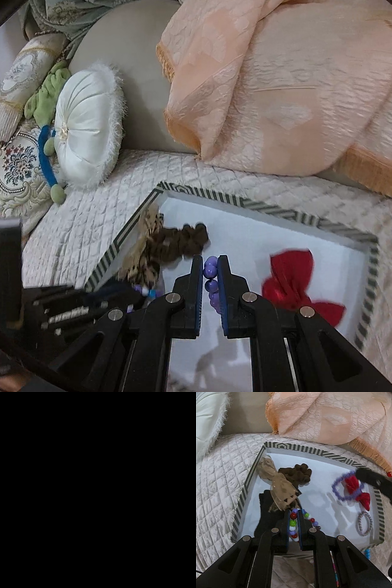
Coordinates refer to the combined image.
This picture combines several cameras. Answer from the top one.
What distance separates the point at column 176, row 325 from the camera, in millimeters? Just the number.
59
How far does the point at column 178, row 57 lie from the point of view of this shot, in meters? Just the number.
0.275
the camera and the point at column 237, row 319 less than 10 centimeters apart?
Yes
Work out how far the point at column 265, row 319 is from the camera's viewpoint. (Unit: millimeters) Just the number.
55
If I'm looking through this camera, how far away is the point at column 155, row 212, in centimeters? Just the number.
27.5
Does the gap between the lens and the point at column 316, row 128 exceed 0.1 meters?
Yes
